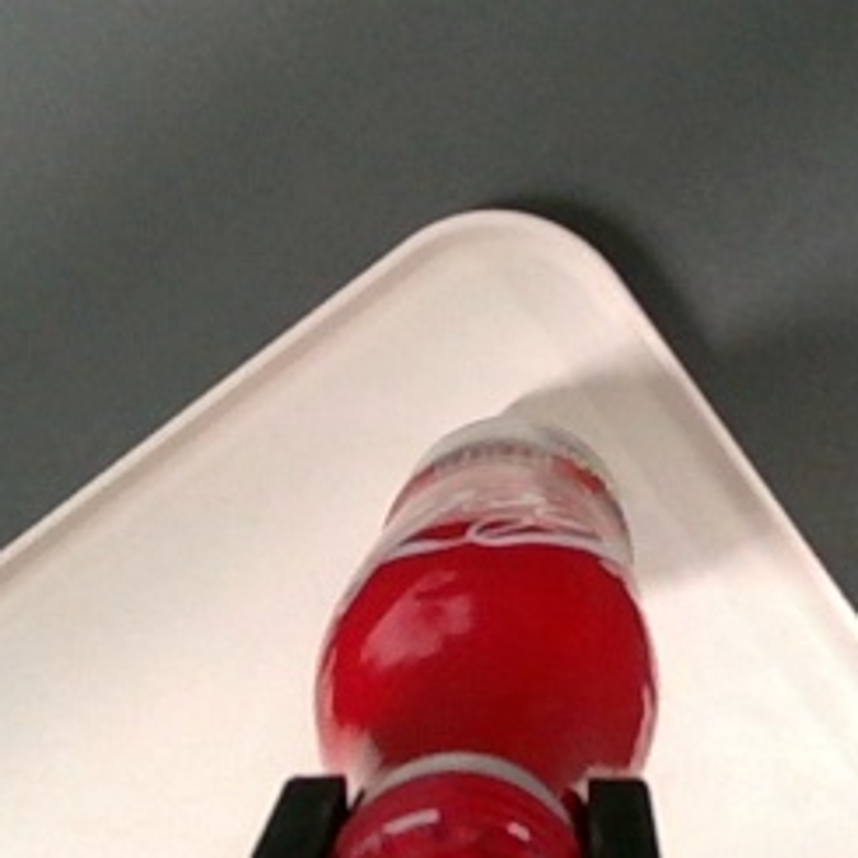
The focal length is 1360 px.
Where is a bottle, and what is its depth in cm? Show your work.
Location: (478, 670)
Endpoints: (329, 768), (630, 772)
Span in pixels = √((630 - 329)² + (772 - 768)²) = 301 px
Actual span ≈ 3.6 cm
Distance = focal length × actual span / span in pixels = 1360 × 3.6 / 301 = 16.3 cm
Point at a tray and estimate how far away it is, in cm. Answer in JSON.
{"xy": [33, 705], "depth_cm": 34.4}
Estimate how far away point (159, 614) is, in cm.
33.5
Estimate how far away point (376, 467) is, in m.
0.32
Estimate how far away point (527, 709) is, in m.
0.16
